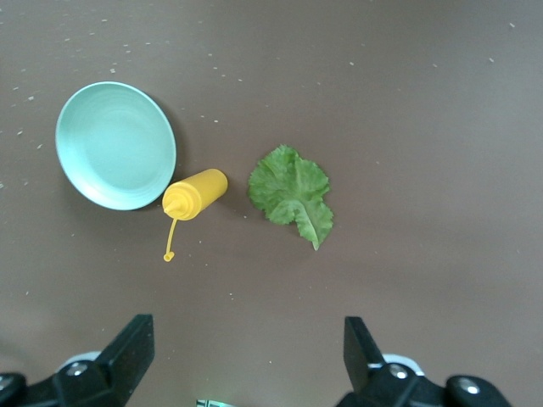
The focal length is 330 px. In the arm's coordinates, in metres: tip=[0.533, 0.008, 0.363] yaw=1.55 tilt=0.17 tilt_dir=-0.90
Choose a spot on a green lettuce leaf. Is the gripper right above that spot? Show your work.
Green lettuce leaf: pixel (289, 186)
Spot straight below the gripper: (293, 192)
Offset right in the image ≈ -0.006 m
Offset up in the image ≈ 0.011 m
Image right, in the arm's axes = (cos(yaw), sin(yaw)) = (cos(1.55), sin(1.55)) = (0.021, 1.000)
Image up, in the arm's axes = (-sin(yaw), cos(yaw)) = (-1.000, 0.021)
Move = offset right × image right + offset up × image up = -0.006 × (0.021, 1.000) + 0.011 × (-1.000, 0.021) = (-0.011, -0.006) m
New position = tip + move = (0.533, 0.008) + (-0.011, -0.006) = (0.522, 0.002) m
Length of the move = √((-0.011)² + (-0.006)²) = 0.013 m
Lined up (within 0.02 m)? 0.013 < 0.02, so yes
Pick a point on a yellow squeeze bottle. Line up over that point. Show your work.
Yellow squeeze bottle: pixel (187, 197)
Spot straight below the gripper: (293, 192)
Offset right in the image ≈ -0.115 m
Offset up in the image ≈ 0.021 m
Image right, in the arm's axes = (cos(yaw), sin(yaw)) = (cos(1.55), sin(1.55)) = (0.021, 1.000)
Image up, in the arm's axes = (-sin(yaw), cos(yaw)) = (-1.000, 0.021)
Move = offset right × image right + offset up × image up = -0.115 × (0.021, 1.000) + 0.021 × (-1.000, 0.021) = (-0.023, -0.115) m
New position = tip + move = (0.533, 0.008) + (-0.023, -0.115) = (0.510, -0.107) m
Length of the move = √((-0.023)² + (-0.115)²) = 0.117 m
Lined up before the move (within 0.02 m)? 0.117 ≥ 0.02, so no
